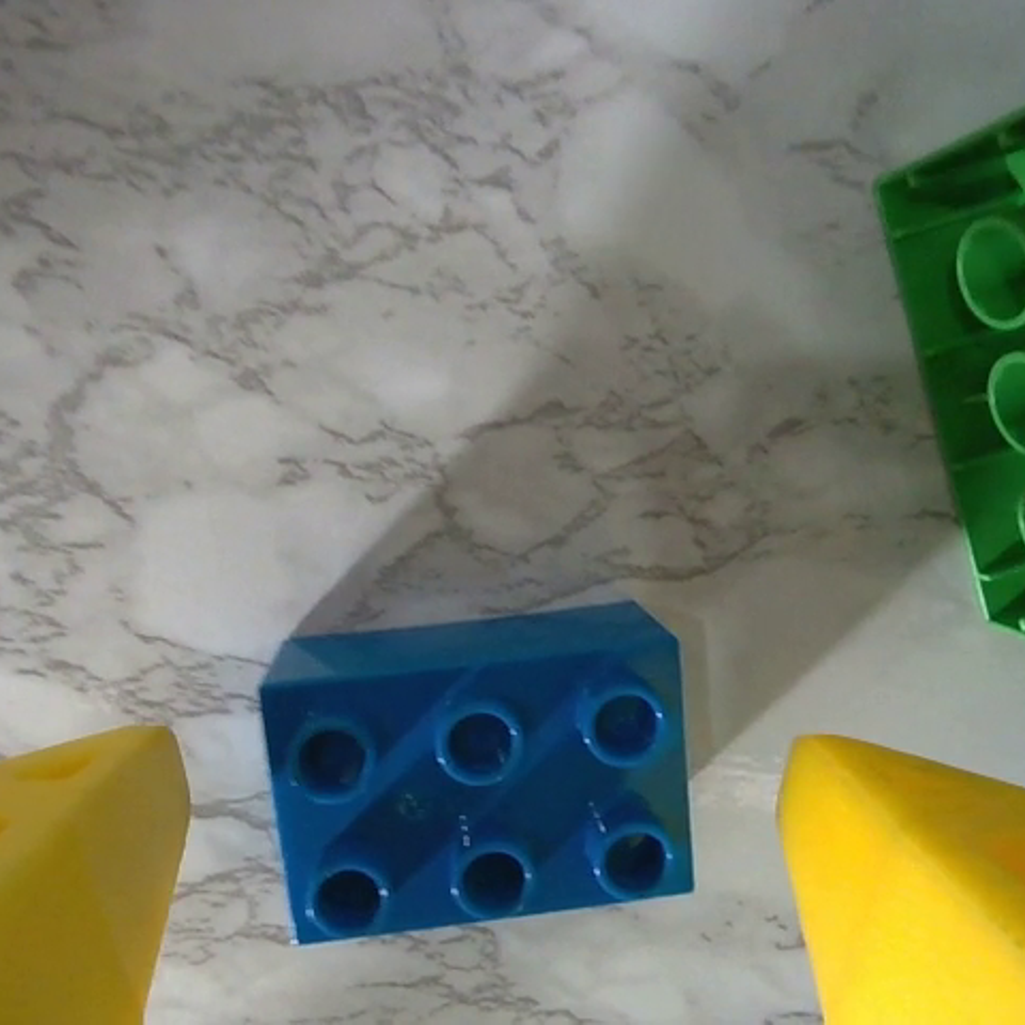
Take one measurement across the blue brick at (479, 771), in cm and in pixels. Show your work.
Actual size: about 4.6 cm
Edge pixels: (274, 794), (684, 749)
Size in the image = sqrt((684 - 274)^2 + (794 - 749)^2) = 412 px
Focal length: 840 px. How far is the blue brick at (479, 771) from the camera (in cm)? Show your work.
Distance = focal length * actual size / size in the image = 840 * 4.6 / 412 = 9.4 cm
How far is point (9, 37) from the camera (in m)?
0.10
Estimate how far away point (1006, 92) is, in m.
0.11
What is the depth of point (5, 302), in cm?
10.3
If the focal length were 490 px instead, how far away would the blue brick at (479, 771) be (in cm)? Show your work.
Distance = focal length * actual size / size in the image = 490 * 4.6 / 412 = 5.5 cm
